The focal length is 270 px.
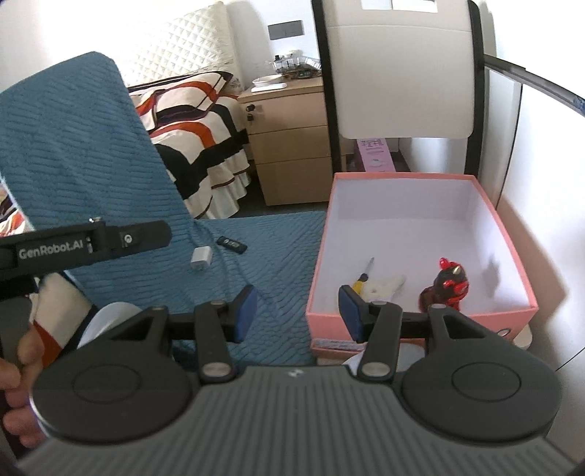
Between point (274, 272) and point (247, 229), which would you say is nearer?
point (274, 272)

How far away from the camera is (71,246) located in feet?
0.302

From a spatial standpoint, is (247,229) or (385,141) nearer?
(247,229)

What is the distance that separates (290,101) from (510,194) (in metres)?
0.845

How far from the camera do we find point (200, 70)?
3.834 ft

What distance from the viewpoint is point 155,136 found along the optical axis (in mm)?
848

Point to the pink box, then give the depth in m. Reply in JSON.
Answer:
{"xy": [512, 256], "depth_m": 0.312}

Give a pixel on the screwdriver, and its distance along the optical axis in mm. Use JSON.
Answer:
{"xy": [363, 277], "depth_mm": 460}

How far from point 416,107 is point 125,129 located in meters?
0.616

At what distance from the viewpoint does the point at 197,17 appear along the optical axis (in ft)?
3.278

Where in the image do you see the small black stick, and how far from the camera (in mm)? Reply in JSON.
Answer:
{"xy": [231, 244], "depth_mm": 597}

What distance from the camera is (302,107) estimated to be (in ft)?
3.297

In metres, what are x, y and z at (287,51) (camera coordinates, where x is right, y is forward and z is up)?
(-0.056, 1.215, 0.908)

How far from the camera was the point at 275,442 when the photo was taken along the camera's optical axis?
3.6 centimetres

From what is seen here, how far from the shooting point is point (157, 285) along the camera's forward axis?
526mm

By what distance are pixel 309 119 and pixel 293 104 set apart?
93 mm

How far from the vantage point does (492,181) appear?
0.468m

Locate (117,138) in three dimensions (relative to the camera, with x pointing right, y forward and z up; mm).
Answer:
(-384, 463, 182)

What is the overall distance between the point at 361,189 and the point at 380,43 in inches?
11.94

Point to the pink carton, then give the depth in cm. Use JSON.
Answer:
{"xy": [377, 156], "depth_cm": 131.8}

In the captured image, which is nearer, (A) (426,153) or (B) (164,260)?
(B) (164,260)
